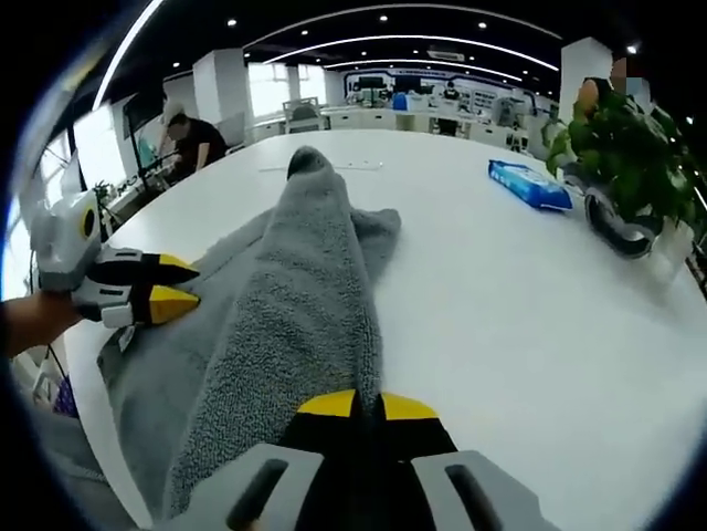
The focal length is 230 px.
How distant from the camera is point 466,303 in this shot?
16.7 cm

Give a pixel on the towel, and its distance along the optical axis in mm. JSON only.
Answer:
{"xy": [286, 288], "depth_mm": 132}

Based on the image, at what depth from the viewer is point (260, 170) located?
470 millimetres

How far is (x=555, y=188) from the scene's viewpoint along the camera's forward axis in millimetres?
283

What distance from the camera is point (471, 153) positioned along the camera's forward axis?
21.75 inches

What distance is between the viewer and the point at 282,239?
15.7cm

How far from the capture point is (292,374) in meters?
0.107

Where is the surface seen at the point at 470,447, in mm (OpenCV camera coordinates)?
(57, 88, 94)

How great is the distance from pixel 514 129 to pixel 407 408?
3081 millimetres

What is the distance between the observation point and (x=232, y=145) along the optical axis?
1.659 meters

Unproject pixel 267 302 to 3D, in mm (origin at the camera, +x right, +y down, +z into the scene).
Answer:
(-54, 11, 124)

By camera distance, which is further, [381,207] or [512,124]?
[512,124]

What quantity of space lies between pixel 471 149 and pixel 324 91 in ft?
21.428

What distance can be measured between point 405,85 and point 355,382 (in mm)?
5853

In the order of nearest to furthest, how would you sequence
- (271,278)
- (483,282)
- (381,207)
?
(271,278) < (483,282) < (381,207)

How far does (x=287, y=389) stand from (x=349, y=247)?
98 mm

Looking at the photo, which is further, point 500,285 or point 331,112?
point 331,112

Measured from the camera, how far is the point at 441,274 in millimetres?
191
